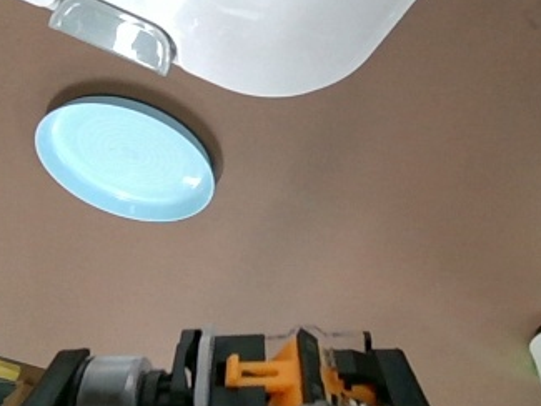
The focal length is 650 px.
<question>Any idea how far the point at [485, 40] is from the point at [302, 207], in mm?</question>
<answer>Around 274 millimeters.</answer>
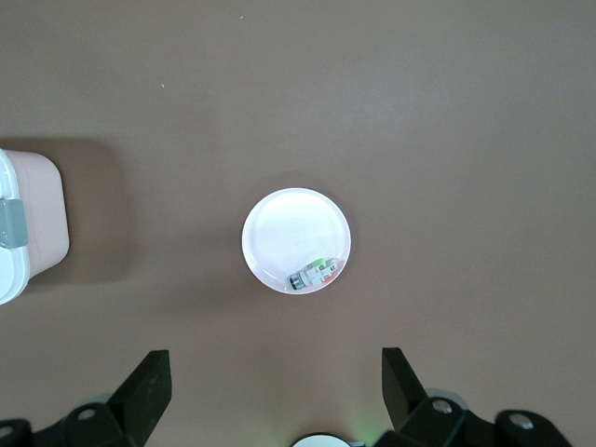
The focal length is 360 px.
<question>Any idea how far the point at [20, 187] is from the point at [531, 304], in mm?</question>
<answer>Around 836 millimeters.</answer>
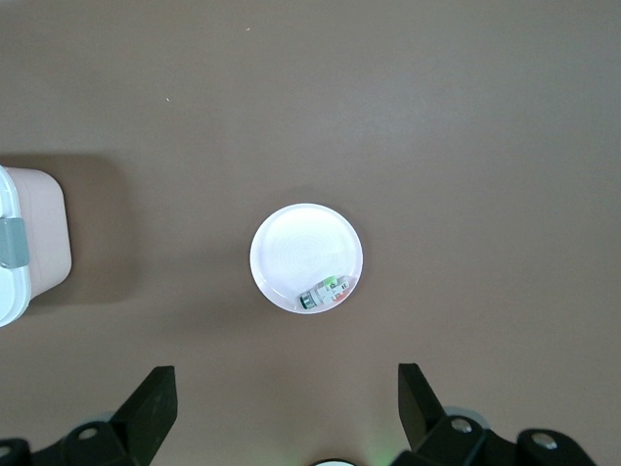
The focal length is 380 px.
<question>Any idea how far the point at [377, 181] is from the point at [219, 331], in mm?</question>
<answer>Around 373 millimeters.</answer>
